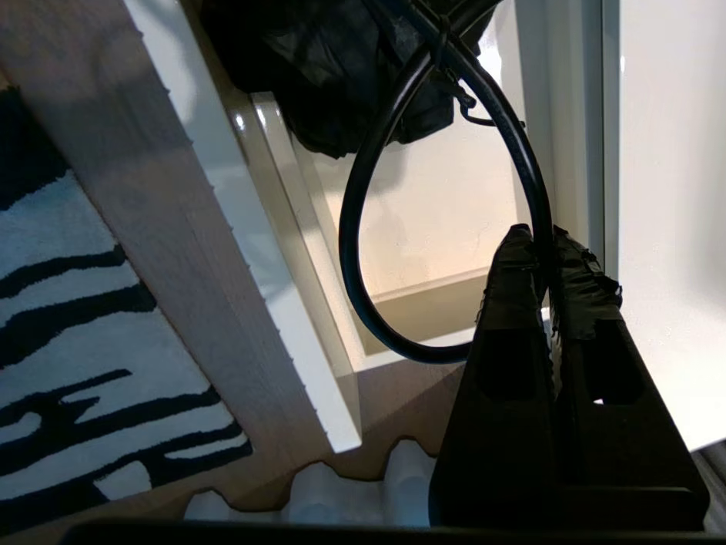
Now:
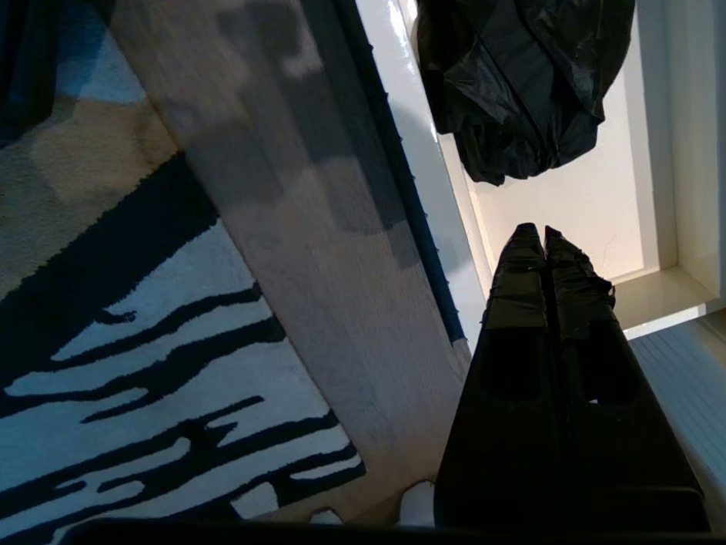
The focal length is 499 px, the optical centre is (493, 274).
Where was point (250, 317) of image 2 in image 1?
[112, 283]
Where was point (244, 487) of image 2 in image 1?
[109, 466]
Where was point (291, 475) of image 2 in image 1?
[166, 454]
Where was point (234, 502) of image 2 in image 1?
[98, 483]
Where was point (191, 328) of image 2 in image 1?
[37, 291]
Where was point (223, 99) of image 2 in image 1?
[68, 30]
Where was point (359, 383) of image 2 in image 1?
[244, 359]
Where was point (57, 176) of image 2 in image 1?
out of view
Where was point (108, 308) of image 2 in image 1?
out of view
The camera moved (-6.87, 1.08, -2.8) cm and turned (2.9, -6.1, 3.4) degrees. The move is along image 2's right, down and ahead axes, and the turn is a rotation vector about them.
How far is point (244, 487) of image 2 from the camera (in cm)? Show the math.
In image 1: (109, 466)
Lens distortion: small
With the camera's turn undone = (109, 466) rotated by (-2.9, 6.1, -3.4) degrees = (192, 501)
Parallax in x = 192 - 244 = -52 px
Pixels from centre = 192 - 493 = -301 px
Depth = (focal length · move right - pixels from centre · move ahead) / parallax = (499 · (-6.87) - (-301) · (-2.8)) / (-52) = (-3428.13 - 842.8) / (-52) = -4270.93 / (-52) = 82.1 cm
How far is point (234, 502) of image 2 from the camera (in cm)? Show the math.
In image 1: (98, 483)
Lens distortion: small
With the camera's turn undone = (98, 483) rotated by (-2.9, 6.1, -3.4) degrees = (183, 517)
Parallax in x = 183 - 234 = -51 px
Pixels from centre = 183 - 493 = -310 px
Depth = (focal length · move right - pixels from centre · move ahead) / parallax = (499 · (-6.87) - (-310) · (-2.8)) / (-51) = (-3428.13 - 868) / (-51) = -4296.13 / (-51) = 84.2 cm
